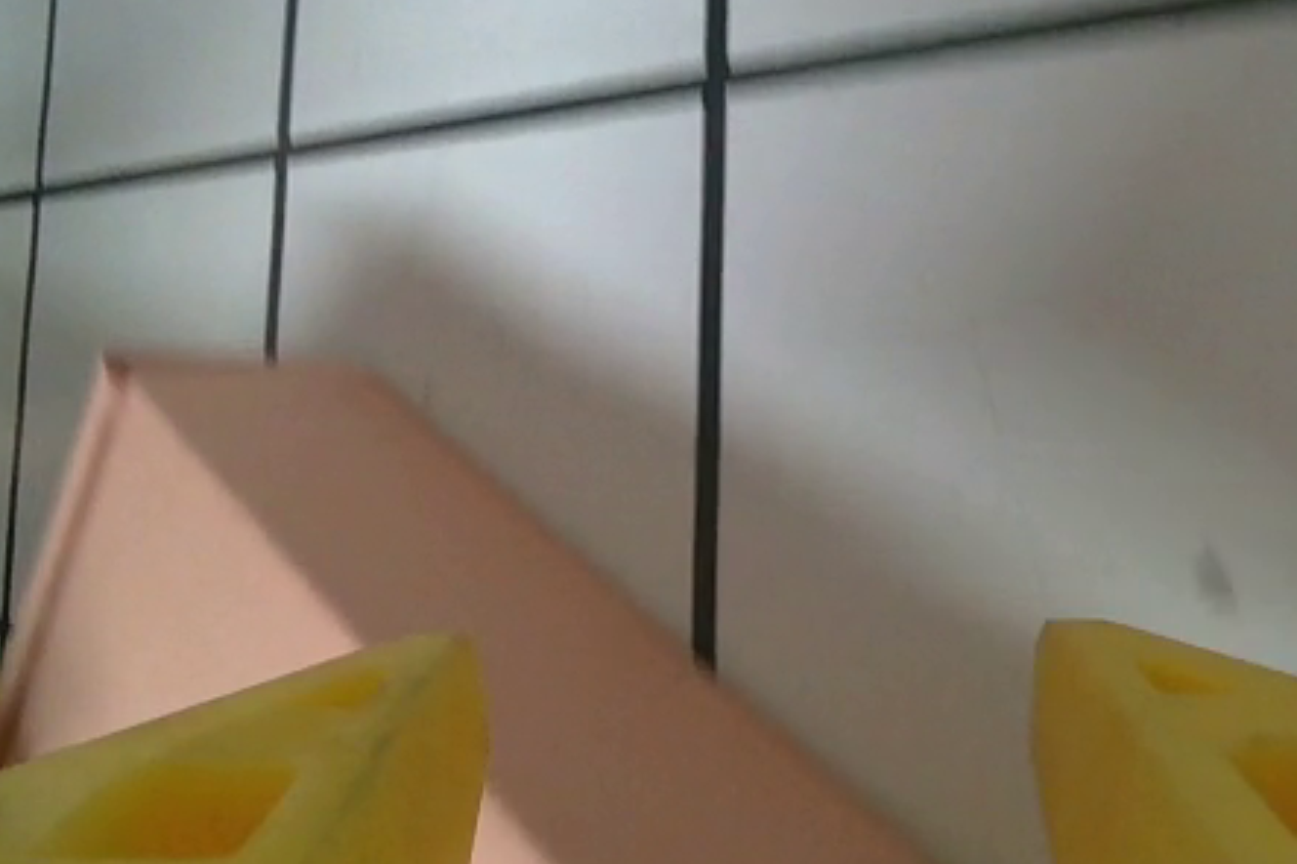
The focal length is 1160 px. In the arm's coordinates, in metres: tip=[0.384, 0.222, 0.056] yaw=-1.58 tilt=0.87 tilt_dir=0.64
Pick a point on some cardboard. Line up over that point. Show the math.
Cardboard: at (264, 519)
Spot straight below the gripper: (979, 629)
Gap right in the image ≈ -0.074 m
Gap up in the image ≈ 0.013 m
Image right, in the arm's axes = (cos(yaw), sin(yaw)) = (cos(-1.58), sin(-1.58)) = (-0.009, -1.000)
Image up, in the arm's axes = (-sin(yaw), cos(yaw)) = (1.000, -0.009)
Move = gap right * image right + gap up * image up = -0.074 * (-0.009, -1.000) + 0.013 * (1.000, -0.009) = (0.014, 0.074) m
Goal = tip + move = (0.384, 0.222) + (0.014, 0.074) = (0.398, 0.296) m
Length of the move = sqrt(0.014^2 + 0.074^2) = 0.075 m
Lined up before moving (within 0.02 m)? 0.075 >= 0.02, so no
